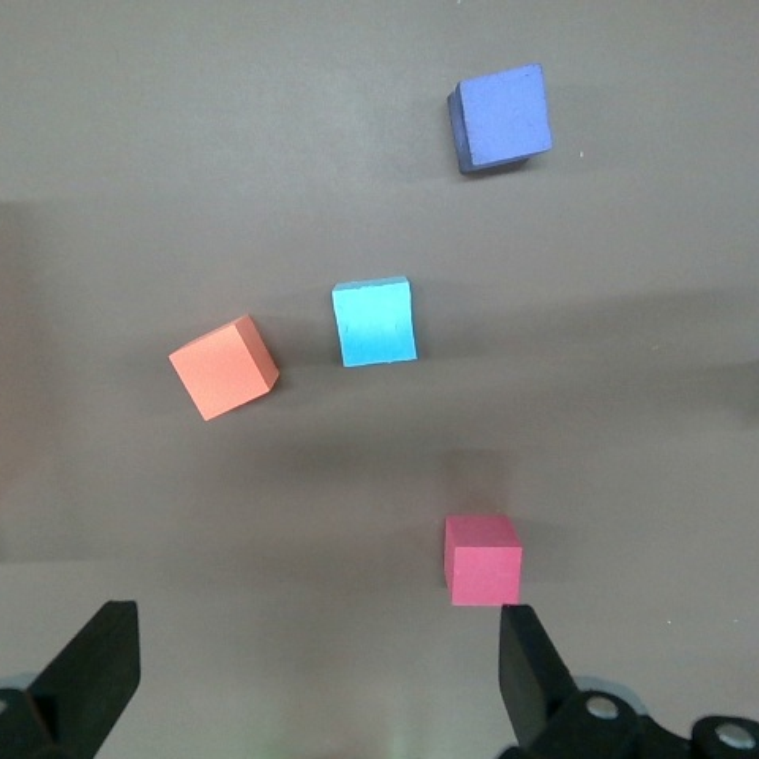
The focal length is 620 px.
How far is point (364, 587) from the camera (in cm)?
60.5
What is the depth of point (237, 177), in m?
0.504
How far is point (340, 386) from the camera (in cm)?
55.1
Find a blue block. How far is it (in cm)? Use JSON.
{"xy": [372, 321], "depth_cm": 47.4}
